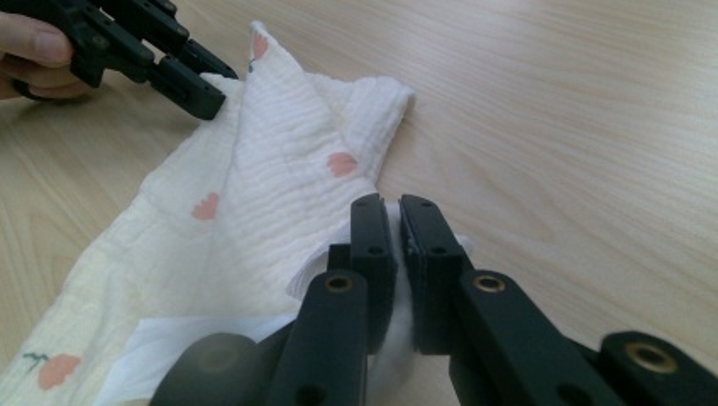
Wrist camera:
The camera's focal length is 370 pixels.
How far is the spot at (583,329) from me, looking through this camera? 14.6 centimeters.
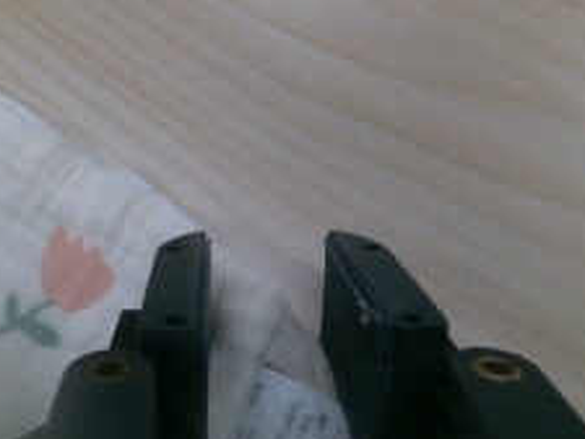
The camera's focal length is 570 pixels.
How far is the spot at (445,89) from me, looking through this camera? 13.9 centimeters.
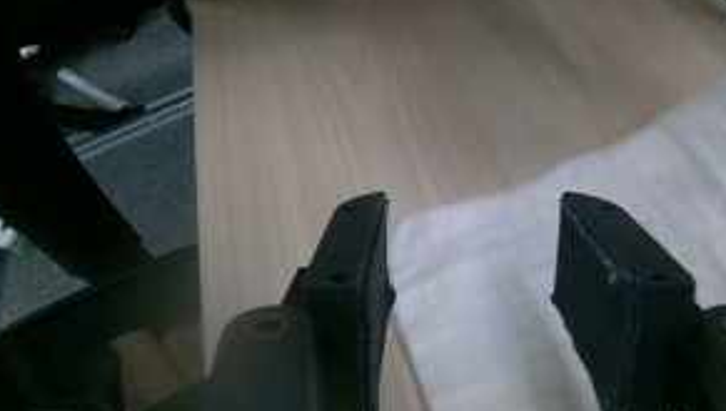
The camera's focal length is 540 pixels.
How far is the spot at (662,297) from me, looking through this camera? 6.3 centimeters.
